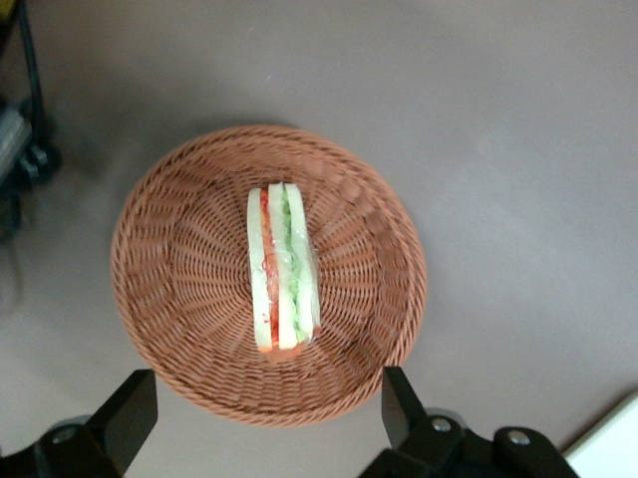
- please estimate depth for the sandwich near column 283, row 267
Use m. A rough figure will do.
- Approximately 0.32 m.
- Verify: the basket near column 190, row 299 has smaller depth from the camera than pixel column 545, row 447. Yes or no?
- No.
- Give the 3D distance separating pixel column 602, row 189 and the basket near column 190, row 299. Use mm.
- About 419 mm.
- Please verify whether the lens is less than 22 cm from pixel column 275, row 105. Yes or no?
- No.
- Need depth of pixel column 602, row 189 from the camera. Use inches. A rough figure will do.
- It's 14 in away.
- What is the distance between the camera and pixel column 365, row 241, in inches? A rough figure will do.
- Approximately 15 in.
